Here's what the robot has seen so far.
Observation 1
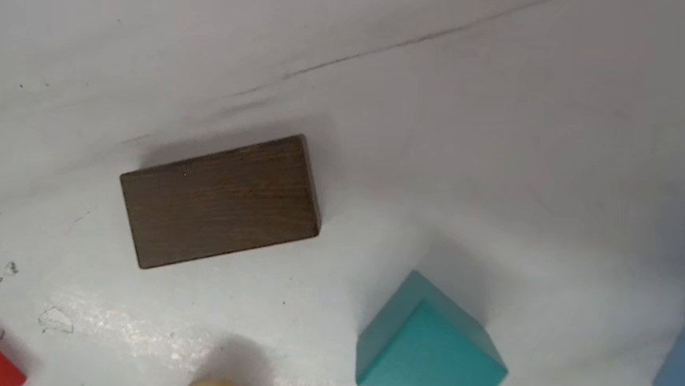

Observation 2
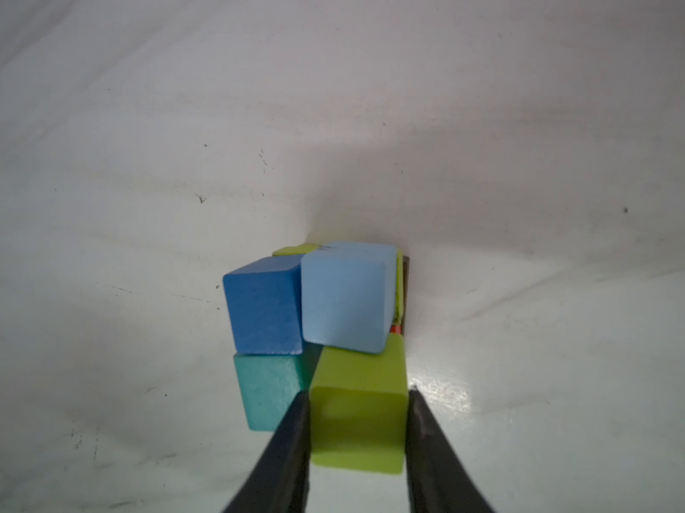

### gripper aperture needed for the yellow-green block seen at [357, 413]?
Approximately 1.1 inches.

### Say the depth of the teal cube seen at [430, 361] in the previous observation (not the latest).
5.7 inches.

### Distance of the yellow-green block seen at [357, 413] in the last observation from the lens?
Roughly 3.3 inches from the viewpoint.

